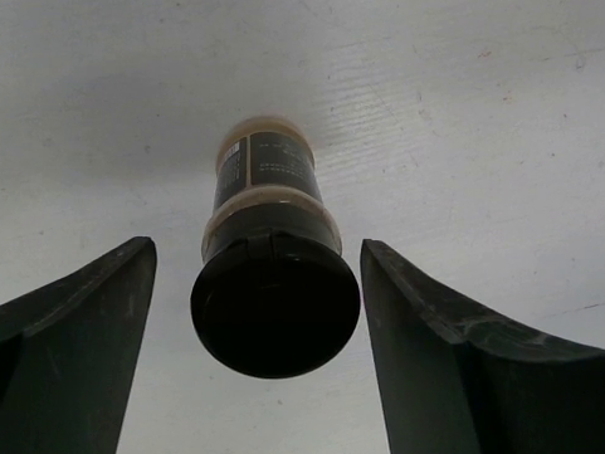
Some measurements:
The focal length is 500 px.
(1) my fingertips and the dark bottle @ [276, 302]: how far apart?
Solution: 3.7 centimetres
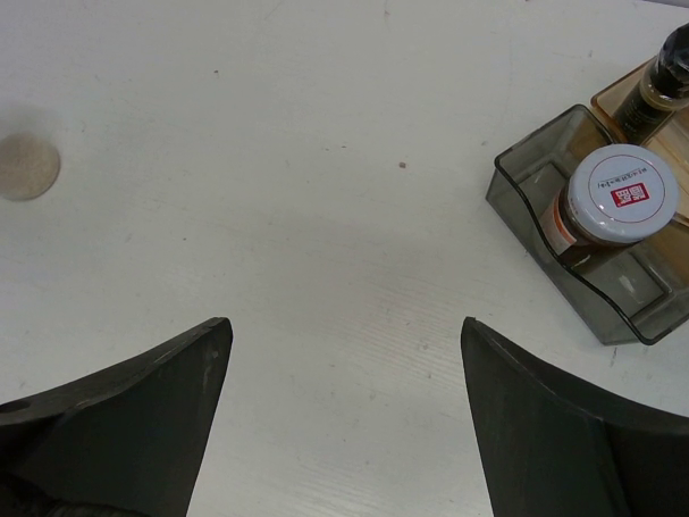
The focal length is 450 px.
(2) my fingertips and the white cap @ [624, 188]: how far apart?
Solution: 21.4 centimetres
